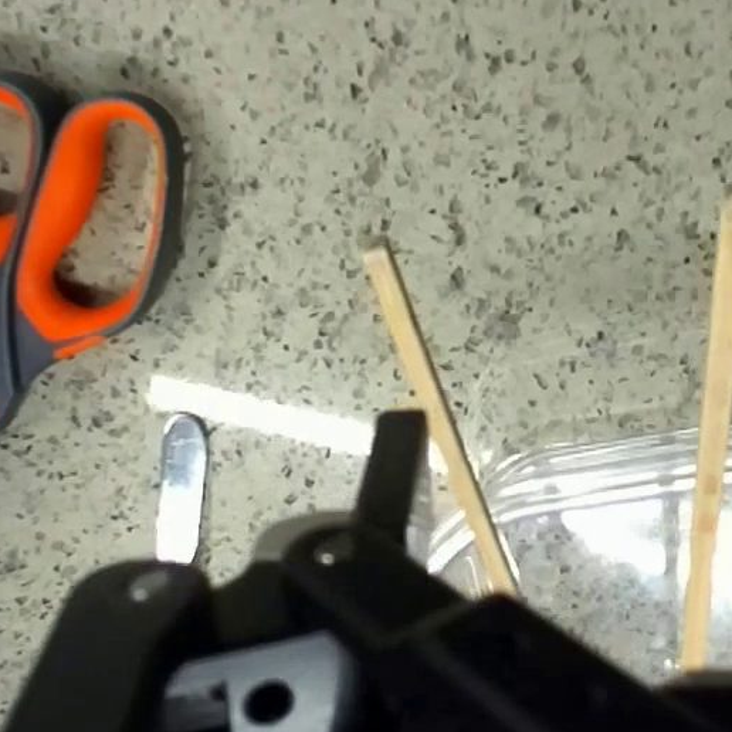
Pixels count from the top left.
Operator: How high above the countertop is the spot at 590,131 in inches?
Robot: 0.0 inches
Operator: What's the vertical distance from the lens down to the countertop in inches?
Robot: 11.3 inches
